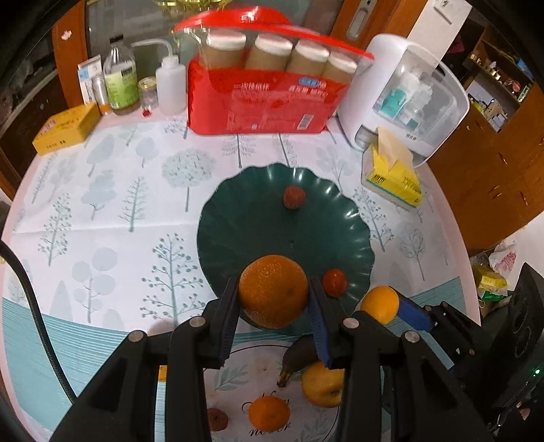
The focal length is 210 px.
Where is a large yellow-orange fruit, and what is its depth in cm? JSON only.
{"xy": [272, 289], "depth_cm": 9.6}
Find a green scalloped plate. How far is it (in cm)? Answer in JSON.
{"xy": [246, 223], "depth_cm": 27.8}
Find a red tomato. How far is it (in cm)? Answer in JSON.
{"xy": [335, 283], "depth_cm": 24.1}
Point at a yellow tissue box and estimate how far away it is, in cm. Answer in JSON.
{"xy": [399, 181], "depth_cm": 33.6}
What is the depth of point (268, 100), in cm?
29.1
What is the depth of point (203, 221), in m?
0.244
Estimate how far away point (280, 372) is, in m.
0.207
